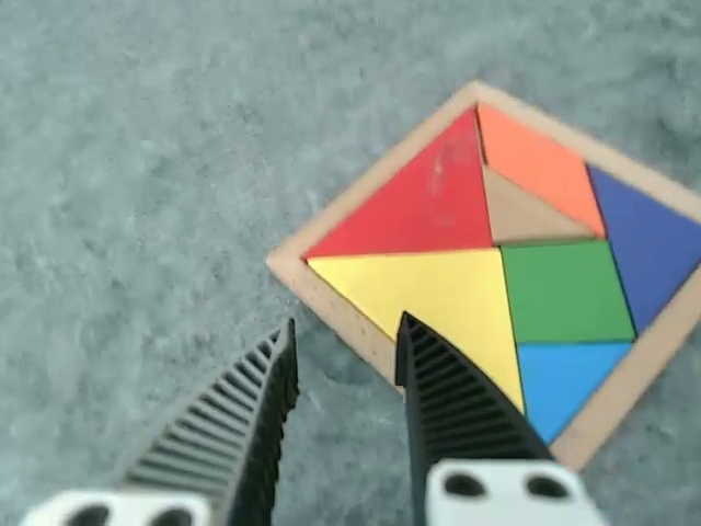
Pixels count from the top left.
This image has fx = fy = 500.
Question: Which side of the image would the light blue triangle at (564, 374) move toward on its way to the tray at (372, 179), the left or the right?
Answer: Left

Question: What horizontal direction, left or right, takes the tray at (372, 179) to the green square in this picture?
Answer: Right

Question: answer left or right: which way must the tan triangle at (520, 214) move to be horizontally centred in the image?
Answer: Left

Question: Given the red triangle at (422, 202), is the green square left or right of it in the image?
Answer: Right

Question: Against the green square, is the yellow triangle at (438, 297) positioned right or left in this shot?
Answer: Left

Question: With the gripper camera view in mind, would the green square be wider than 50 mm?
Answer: No

